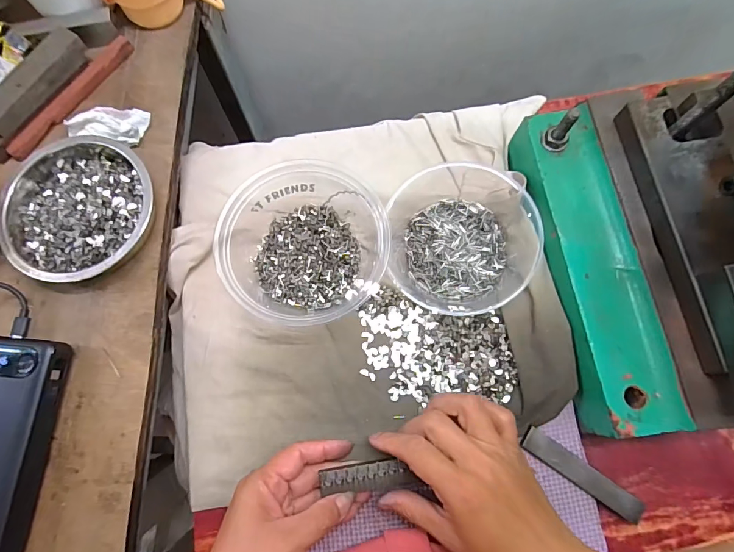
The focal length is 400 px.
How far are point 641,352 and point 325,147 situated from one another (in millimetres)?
316

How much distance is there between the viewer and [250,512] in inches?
10.18

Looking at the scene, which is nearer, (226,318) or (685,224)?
(685,224)

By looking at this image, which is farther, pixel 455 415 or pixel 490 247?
pixel 490 247

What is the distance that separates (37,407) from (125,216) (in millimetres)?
154

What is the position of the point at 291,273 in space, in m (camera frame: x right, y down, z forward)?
(-0.066, -0.002, 0.346)

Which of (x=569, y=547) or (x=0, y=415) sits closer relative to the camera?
(x=569, y=547)

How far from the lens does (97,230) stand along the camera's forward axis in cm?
31.1

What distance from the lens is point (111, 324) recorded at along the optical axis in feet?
1.051

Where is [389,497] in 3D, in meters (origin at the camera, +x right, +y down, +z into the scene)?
(0.016, 0.159, 0.289)

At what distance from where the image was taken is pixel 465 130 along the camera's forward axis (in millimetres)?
397

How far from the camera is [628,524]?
31.1 centimetres

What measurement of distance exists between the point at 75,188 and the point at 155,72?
0.143 m

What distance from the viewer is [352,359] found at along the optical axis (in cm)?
33.6

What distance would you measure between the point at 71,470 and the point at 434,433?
0.884 feet

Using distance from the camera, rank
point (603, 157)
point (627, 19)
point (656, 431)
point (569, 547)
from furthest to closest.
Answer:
point (627, 19) → point (603, 157) → point (656, 431) → point (569, 547)

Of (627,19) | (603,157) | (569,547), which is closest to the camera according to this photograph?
(569,547)

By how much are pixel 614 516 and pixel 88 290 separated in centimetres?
45.5

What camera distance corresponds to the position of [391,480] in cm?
29.8

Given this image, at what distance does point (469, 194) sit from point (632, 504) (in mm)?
276

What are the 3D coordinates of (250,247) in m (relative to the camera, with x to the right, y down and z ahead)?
(-0.105, -0.026, 0.359)

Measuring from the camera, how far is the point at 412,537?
0.952ft

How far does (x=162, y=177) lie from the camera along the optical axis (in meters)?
0.350
